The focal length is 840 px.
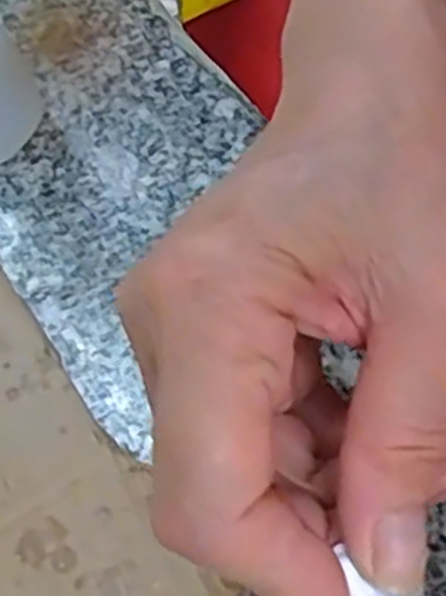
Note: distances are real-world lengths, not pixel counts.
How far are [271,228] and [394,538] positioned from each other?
0.217ft

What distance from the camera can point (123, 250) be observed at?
0.280m

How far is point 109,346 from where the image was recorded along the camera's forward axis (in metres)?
0.264

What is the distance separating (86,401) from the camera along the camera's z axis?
255mm

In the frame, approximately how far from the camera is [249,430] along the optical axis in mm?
147

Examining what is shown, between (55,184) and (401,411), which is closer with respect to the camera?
(401,411)

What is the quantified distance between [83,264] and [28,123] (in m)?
0.062

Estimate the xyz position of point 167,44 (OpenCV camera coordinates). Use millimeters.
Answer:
(-21, -98, 323)

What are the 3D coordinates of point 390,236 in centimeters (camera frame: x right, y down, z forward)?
(3.2, -1.2, 15.8)

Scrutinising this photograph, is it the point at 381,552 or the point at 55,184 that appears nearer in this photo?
the point at 381,552

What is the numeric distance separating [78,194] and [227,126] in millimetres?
59

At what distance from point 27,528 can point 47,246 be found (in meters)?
0.095

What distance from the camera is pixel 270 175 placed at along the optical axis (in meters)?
0.163

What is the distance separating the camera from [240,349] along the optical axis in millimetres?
149

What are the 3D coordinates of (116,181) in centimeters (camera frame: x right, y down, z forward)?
(-3.7, -4.1, 29.4)

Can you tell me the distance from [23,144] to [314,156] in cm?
17.0

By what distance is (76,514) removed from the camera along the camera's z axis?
23.4 cm

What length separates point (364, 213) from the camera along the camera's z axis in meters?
0.158

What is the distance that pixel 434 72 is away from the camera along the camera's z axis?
17.5 centimetres

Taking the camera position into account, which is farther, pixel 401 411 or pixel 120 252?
pixel 120 252

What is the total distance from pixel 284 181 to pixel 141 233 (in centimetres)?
12.8
